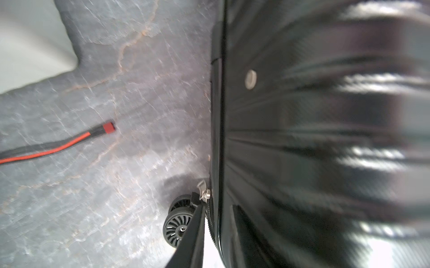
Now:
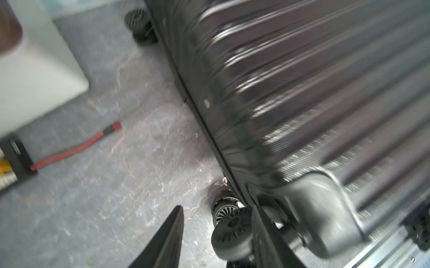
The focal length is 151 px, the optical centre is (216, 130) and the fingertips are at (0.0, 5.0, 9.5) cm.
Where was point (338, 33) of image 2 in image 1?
out of view
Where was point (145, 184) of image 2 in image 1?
[136, 207]
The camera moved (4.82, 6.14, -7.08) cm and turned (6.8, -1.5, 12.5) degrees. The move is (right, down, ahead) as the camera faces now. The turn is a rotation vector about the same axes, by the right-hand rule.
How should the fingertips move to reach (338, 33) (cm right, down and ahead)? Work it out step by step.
Same point in image 1: out of view, so can't triangulate
Depth by eye ≈ 13.0 cm
Right of the camera ≈ 10.6 cm
Down from the camera ≈ -7.9 cm
From the fingertips = (right, down, depth) − fingertips = (10.6, -7.9, 13.0) − (0.0, 5.0, 9.5) = (10.6, -12.9, 3.5) cm
If I closed now, would that point be between the fingertips? no
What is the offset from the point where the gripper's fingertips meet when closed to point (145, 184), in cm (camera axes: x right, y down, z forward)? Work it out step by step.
Same point in image 1: (136, 207)
Lens distortion: small
With the camera's turn undone = (136, 207) rotated by (-6.8, 1.5, -12.5) degrees = (157, 247)
Disparity in y = 247 − 184 = 63 px
Pixels from centre = 247 − 130 = 117 px
Depth = (focal length × move down − pixels from centre × move ahead) ÷ disparity = (151 × 6.14 − 117 × (-7.08)) ÷ 63 = (927.14 − (-828.36)) ÷ 63 = 1755.5 ÷ 63 = 27.9 cm
Right of the camera ≈ -13.1 cm
Down from the camera ≈ 9.4 cm
From the fingertips = (right, down, depth) − fingertips = (-13.1, 9.4, 27.9) − (0.0, 5.0, 9.5) = (-13.1, 4.4, 18.4) cm
If I closed now, would that point be between the fingertips? no
